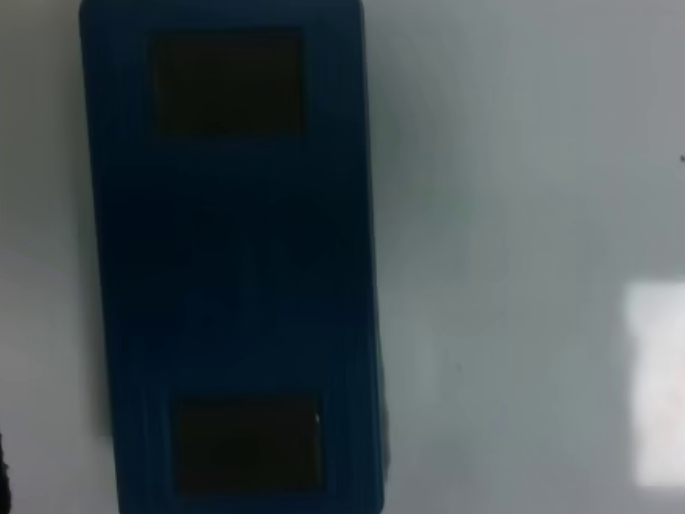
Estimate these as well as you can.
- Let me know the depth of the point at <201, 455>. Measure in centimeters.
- 19.7 centimeters, roughly.
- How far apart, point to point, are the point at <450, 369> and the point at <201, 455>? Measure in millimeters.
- That's roughly 58 millimeters.
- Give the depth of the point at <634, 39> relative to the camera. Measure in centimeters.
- I'd say 20.1 centimeters.
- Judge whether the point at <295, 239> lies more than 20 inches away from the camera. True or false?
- False
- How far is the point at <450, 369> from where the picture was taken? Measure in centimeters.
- Around 21.3 centimeters.
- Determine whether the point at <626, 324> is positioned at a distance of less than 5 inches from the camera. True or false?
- False
